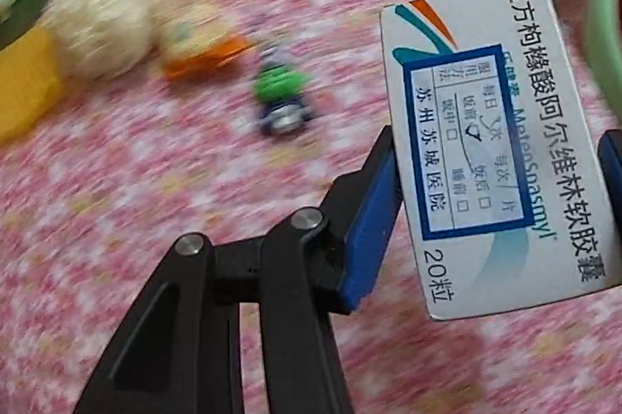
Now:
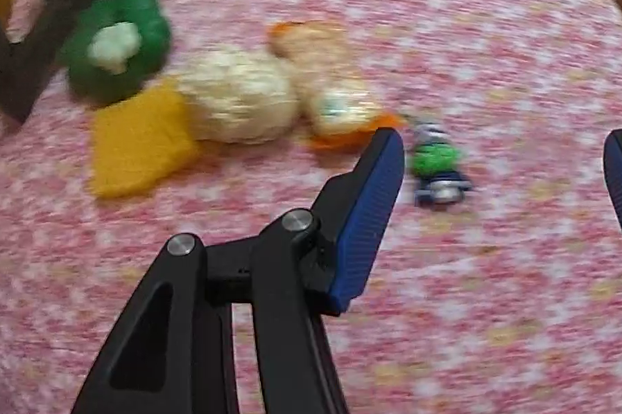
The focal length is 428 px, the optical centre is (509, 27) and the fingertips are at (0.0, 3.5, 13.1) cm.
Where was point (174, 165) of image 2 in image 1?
[46, 104]
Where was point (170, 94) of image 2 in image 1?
[40, 31]
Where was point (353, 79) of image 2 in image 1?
[204, 5]
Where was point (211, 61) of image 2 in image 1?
out of view
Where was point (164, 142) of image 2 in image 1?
[38, 82]
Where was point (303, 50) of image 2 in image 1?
out of view
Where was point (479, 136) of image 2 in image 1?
[329, 61]
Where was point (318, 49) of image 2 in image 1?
out of view
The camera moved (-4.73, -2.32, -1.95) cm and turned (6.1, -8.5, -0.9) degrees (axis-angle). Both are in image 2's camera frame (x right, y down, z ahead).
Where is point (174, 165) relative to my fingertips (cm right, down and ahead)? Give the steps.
Match in image 1: (46, 104)
Lens distortion: too large to triangulate
Depth ≈ 17.0 cm
Right of the camera ≈ -18.2 cm
Down from the camera ≈ 7.6 cm
Offset = (right, down, depth) − fingertips = (-18.2, 7.6, 17.0) − (0.0, 3.5, 13.1) = (-18.2, 4.1, 3.9) cm
Is that point where the fingertips would close? no
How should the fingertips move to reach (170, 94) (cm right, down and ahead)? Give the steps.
Match in image 1: (40, 31)
Lens distortion: too large to triangulate
Depth ≈ 18.3 cm
Right of the camera ≈ -19.2 cm
Down from the camera ≈ 3.8 cm
Offset = (right, down, depth) − fingertips = (-19.2, 3.8, 18.3) − (0.0, 3.5, 13.1) = (-19.2, 0.3, 5.2) cm
Is that point where the fingertips would close? no
